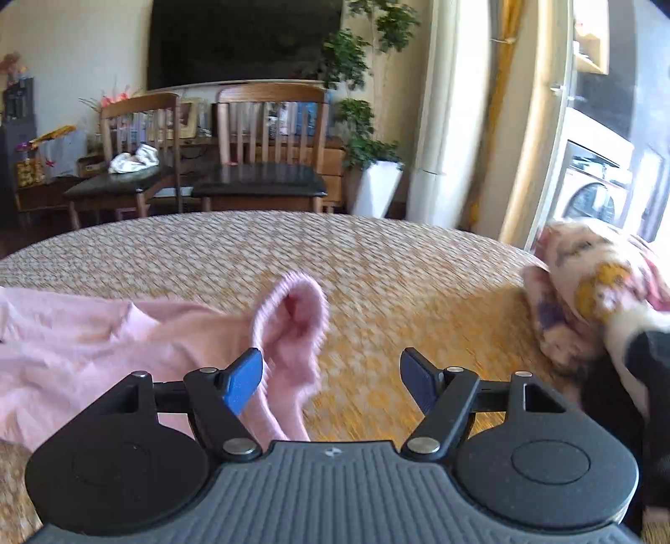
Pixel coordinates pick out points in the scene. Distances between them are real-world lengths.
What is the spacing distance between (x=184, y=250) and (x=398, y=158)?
1.351 metres

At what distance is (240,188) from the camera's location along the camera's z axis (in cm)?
89.5

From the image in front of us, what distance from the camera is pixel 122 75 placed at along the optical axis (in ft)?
4.428

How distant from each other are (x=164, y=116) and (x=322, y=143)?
44.76 inches

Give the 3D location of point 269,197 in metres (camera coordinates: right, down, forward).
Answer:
(-0.188, -0.248, 0.906)

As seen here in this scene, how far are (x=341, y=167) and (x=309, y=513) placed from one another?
1606 mm

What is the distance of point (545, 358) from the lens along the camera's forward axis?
0.317m

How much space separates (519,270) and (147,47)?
7.201 ft

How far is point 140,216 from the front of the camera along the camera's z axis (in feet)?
3.135

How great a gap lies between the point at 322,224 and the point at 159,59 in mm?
1759

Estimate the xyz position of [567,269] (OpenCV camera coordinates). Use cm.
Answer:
(27.3, -1.2, 29.0)

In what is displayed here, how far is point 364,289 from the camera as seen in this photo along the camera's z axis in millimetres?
421

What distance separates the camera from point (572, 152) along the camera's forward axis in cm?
109.7

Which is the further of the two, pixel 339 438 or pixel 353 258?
pixel 353 258

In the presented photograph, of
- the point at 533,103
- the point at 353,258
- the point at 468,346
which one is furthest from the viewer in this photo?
the point at 533,103

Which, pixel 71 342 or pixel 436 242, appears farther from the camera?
pixel 436 242

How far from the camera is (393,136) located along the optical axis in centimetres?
159.7

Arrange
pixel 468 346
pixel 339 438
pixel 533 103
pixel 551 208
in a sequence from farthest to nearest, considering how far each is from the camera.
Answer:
pixel 551 208 > pixel 533 103 > pixel 468 346 > pixel 339 438

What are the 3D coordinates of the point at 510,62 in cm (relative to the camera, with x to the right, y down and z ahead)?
(90.3, -110.1, 110.8)

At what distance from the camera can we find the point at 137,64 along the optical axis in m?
1.330

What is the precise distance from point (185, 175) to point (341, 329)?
1.708 meters

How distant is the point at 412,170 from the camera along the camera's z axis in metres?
1.630

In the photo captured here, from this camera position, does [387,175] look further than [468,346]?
Yes
